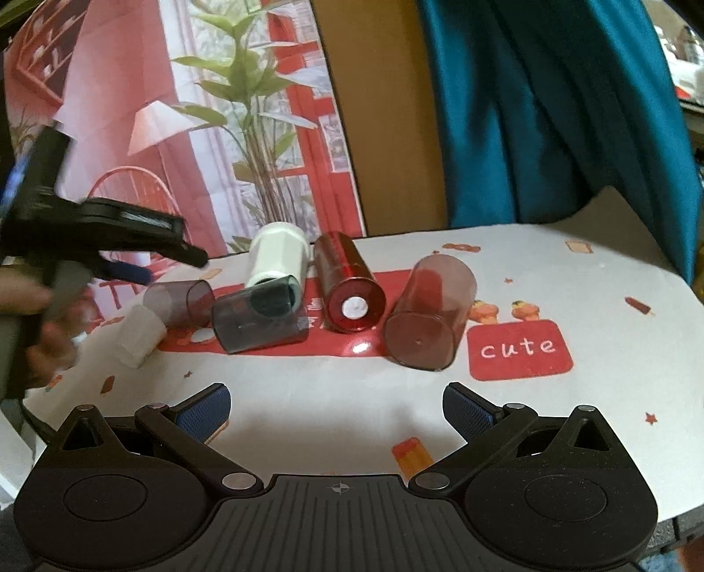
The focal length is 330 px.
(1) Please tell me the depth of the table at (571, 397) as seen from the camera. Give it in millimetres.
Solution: 198 mm.
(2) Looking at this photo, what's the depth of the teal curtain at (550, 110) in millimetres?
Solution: 331 mm.
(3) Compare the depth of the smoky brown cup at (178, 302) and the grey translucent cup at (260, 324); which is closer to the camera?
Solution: The grey translucent cup.
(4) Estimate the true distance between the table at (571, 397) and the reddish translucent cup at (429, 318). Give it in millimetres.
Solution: 131 mm.
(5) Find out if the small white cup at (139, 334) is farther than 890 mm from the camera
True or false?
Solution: False.
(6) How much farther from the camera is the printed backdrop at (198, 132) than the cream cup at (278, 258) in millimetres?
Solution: 318 mm.
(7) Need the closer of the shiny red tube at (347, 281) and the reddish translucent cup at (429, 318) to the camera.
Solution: The reddish translucent cup.
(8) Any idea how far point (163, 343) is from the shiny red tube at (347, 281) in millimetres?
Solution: 280 mm.
